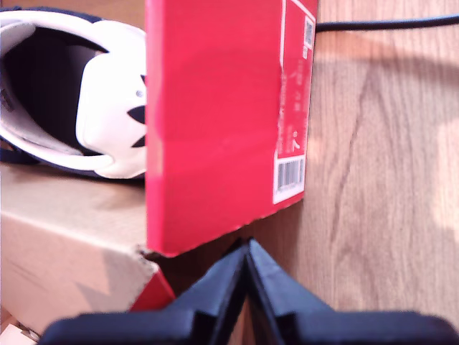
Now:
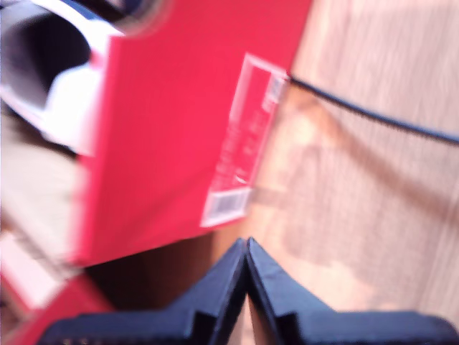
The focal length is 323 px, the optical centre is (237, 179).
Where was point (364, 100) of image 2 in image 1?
[416, 14]
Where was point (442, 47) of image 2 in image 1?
out of view
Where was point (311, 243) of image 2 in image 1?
[398, 197]
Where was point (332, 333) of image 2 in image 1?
on the gripper
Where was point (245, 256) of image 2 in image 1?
on the gripper
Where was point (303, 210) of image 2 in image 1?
[375, 162]
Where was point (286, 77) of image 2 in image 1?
[317, 20]
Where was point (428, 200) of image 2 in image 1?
out of view
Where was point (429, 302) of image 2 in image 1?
out of view
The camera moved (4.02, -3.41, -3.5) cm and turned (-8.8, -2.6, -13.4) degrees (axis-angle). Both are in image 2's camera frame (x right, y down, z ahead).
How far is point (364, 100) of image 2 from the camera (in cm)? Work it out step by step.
In image 1: (416, 14)
Lens distortion: small
Corrected for the turn = (416, 14) rotated by (8.8, 2.6, 13.4) degrees = (497, -5)
Parallax in x = 497 - 364 = 133 px
Pixels from centre = 497 - 237 = 260 px
Depth = (focal length × move right - pixels from centre × move ahead) / parallax = (323 × 4.02 - 260 × (-3.5)) / 133 = (1298.46 - (-910)) / 133 = 2208.46 / 133 = 16.6 cm
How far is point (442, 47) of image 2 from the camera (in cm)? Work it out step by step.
In image 1: out of view, so can't triangulate
Depth by eye ≈ 14.6 cm
